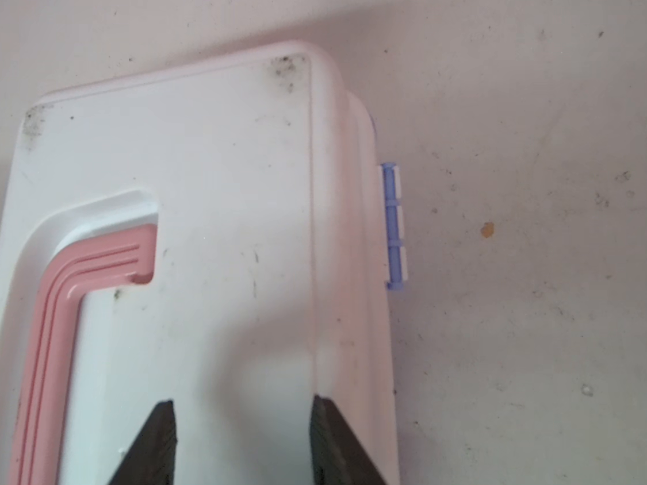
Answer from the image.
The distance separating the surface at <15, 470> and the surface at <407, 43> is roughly 28.6 centimeters.
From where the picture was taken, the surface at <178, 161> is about 12.5 centimeters away.
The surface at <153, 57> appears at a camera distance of 29.0 centimeters.
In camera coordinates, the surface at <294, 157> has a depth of 11.9 centimeters.
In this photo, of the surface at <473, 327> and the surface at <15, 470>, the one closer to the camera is the surface at <15, 470>.
